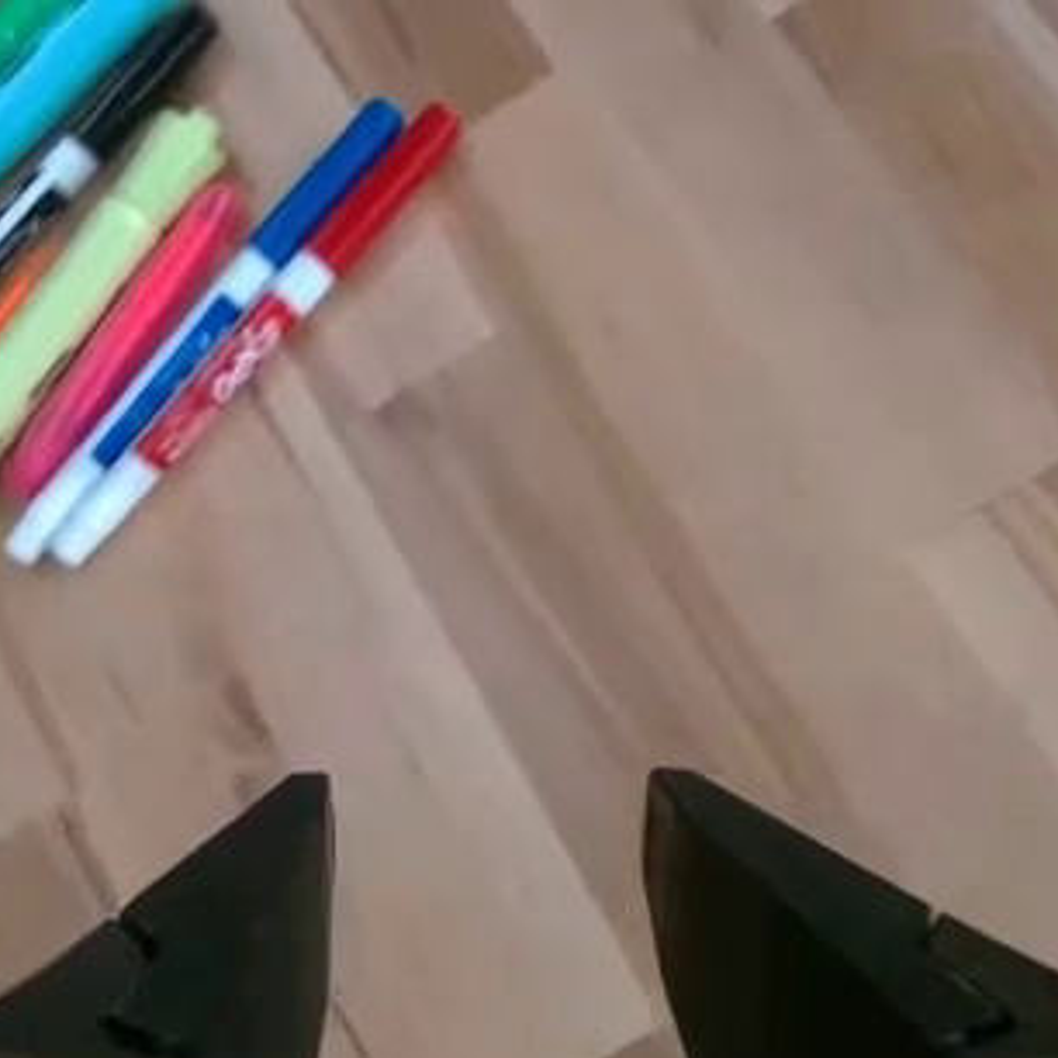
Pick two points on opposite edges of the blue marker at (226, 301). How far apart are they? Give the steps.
Physical size ≈ 14.0 cm
Edge pixels: (9, 556), (393, 106)
Apparent size = √((393 - 9)² + (556 - 106)²) = 592 px
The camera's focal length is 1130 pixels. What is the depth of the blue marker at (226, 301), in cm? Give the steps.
Distance from the camera = focal length × physical size / apparent size = 1130 × 14.0 / 592 = 26.7 cm
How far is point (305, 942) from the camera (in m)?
0.088
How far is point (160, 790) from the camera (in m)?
0.256
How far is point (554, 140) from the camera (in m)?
0.263
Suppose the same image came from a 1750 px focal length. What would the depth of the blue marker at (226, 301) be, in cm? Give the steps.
Distance from the camera = focal length × physical size / apparent size = 1750 × 14.0 / 592 = 41.4 cm
